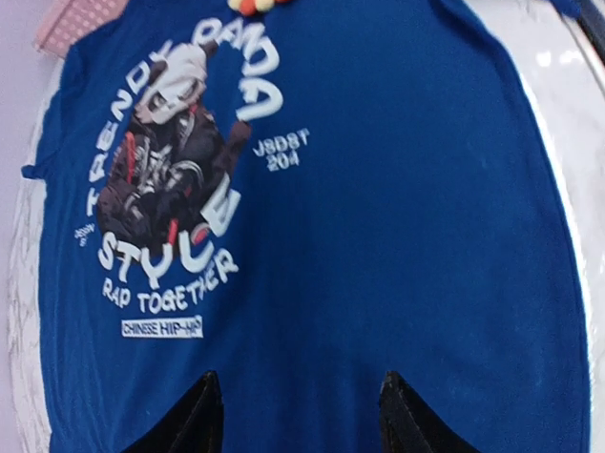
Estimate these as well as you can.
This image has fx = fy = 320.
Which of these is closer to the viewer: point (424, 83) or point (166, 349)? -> point (424, 83)
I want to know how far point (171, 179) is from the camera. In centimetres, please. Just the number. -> 20.7
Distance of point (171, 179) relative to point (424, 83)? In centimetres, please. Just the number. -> 16.7
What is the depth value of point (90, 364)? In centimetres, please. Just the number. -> 21.9
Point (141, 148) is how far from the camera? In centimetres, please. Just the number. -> 23.3
